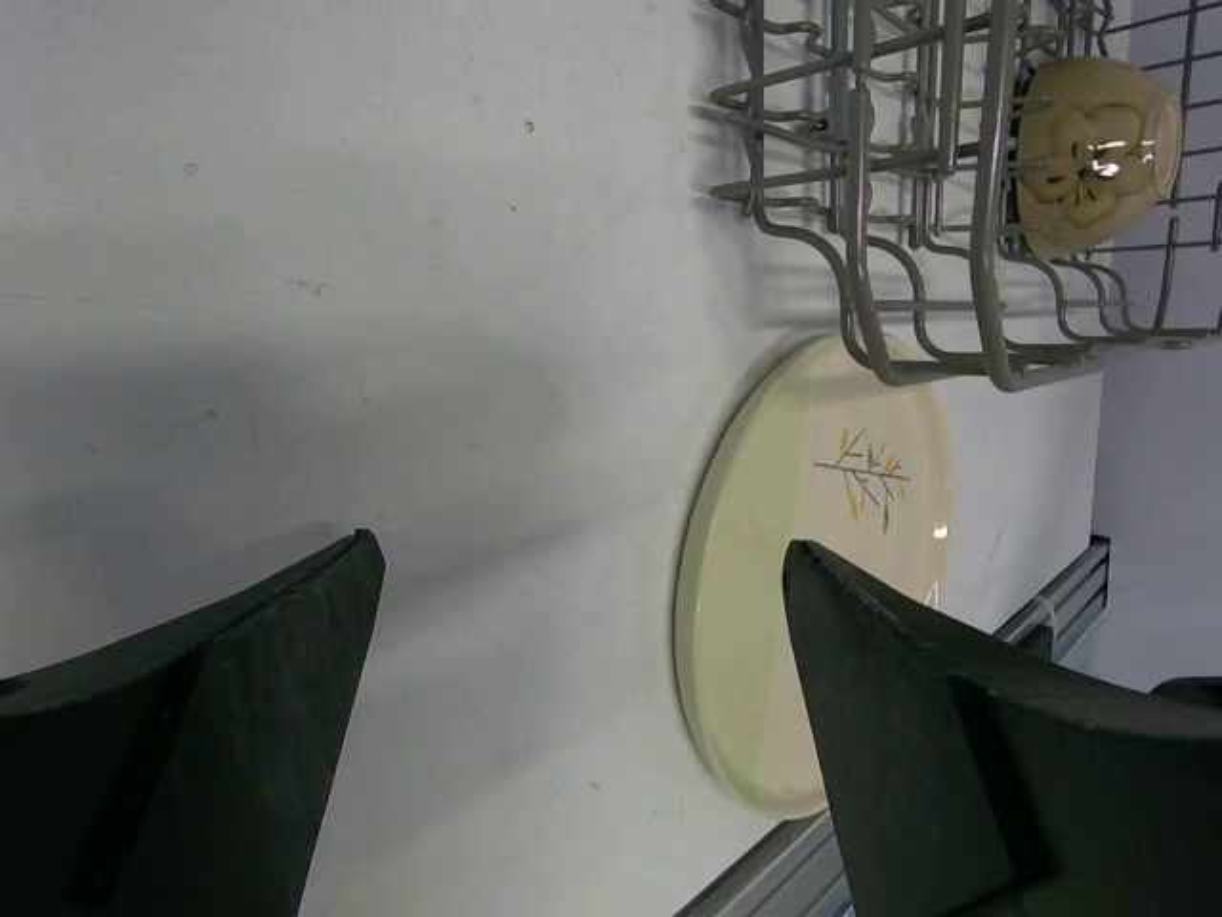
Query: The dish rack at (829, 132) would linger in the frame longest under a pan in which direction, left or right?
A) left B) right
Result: B) right
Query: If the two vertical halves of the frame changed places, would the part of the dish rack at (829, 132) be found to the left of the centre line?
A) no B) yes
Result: B) yes
